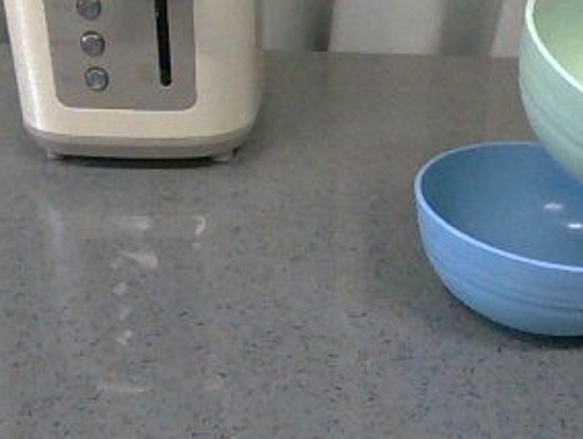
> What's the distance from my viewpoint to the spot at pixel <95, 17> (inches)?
18.9in.
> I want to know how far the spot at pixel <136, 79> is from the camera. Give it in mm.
498mm.
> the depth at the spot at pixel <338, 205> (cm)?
49.6cm.
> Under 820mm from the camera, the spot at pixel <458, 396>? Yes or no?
Yes.
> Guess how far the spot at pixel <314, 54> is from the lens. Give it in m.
0.779m.
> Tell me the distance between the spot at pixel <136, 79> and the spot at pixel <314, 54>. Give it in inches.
12.2in.
